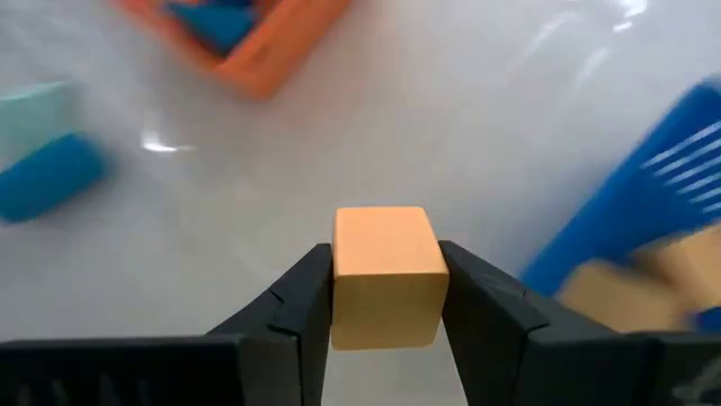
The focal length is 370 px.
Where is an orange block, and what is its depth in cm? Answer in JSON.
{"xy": [389, 264], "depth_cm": 9.5}
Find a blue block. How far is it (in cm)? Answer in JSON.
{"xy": [56, 173], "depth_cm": 21.4}
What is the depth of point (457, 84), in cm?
22.6
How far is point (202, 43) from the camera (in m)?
0.219
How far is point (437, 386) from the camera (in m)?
0.188
